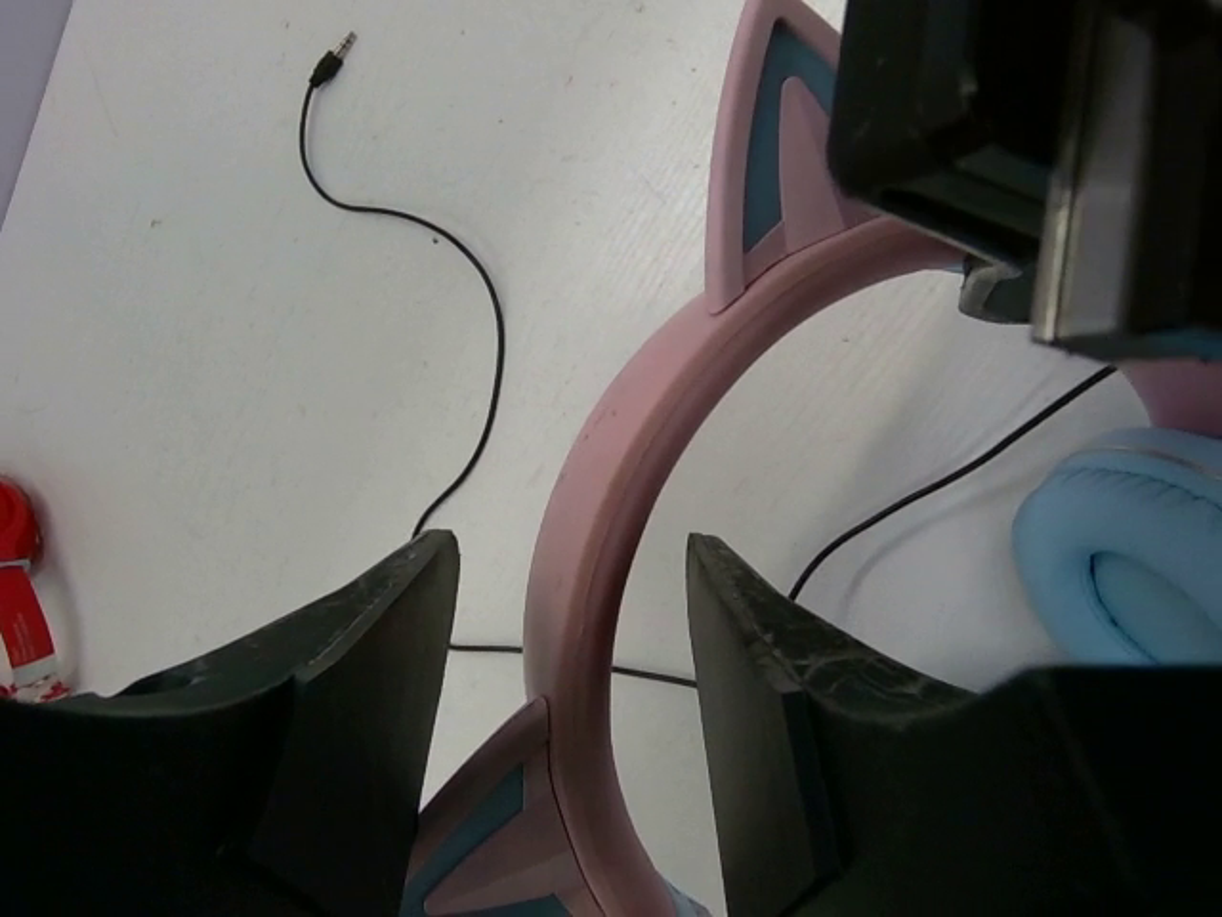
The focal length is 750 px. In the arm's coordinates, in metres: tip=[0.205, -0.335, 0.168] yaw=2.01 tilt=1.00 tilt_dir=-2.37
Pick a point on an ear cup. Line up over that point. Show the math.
Ear cup: pixel (1117, 535)
Spot straight below the gripper: (768, 521)
Gap right in the picture ≈ 0.099 m
Gap up in the picture ≈ 0.002 m
Picture right, in the arm's axes = (cos(yaw), sin(yaw)) = (cos(2.01), sin(2.01)) = (-0.425, 0.905)
Picture up, in the arm's axes = (-sin(yaw), cos(yaw)) = (-0.905, -0.425)
Move = gap right * picture right + gap up * picture up = 0.099 * (-0.425, 0.905) + 0.002 * (-0.905, -0.425) = (-0.044, 0.089) m
New position = tip + move = (0.205, -0.335) + (-0.044, 0.089) = (0.161, -0.246) m
Distance to move = sqrt((-0.044)^2 + 0.089^2) = 0.099 m
Lined up to begin with (within 0.02 m)? 0.099 >= 0.02, so no
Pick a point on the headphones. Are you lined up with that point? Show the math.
Headphones: pixel (527, 831)
Spot straight below the gripper: (768, 521)
Gap right in the picture ≈ 0.003 m
Gap up in the picture ≈ -0.047 m
Picture right, in the arm's axes = (cos(yaw), sin(yaw)) = (cos(2.01), sin(2.01)) = (-0.425, 0.905)
Picture up, in the arm's axes = (-sin(yaw), cos(yaw)) = (-0.905, -0.425)
Move = gap right * picture right + gap up * picture up = 0.003 * (-0.425, 0.905) + (-0.047) * (-0.905, -0.425) = (0.041, 0.023) m
New position = tip + move = (0.205, -0.335) + (0.041, 0.023) = (0.246, -0.312) m
Distance to move = sqrt(0.041^2 + 0.023^2) = 0.047 m
Lined up (within 0.02 m)? 0.047 >= 0.02, so no
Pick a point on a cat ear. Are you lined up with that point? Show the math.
Cat ear: pixel (774, 199)
Spot straight below the gripper: (768, 521)
Gap right in the picture ≈ 0.044 m
Gap up in the picture ≈ 0.059 m
Picture right, in the arm's axes = (cos(yaw), sin(yaw)) = (cos(2.01), sin(2.01)) = (-0.425, 0.905)
Picture up, in the arm's axes = (-sin(yaw), cos(yaw)) = (-0.905, -0.425)
Move = gap right * picture right + gap up * picture up = 0.044 * (-0.425, 0.905) + 0.059 * (-0.905, -0.425) = (-0.072, 0.015) m
New position = tip + move = (0.205, -0.335) + (-0.072, 0.015) = (0.133, -0.320) m
Distance to move = sqrt((-0.072)^2 + 0.015^2) = 0.074 m
Lined up (within 0.02 m)? 0.074 >= 0.02, so no
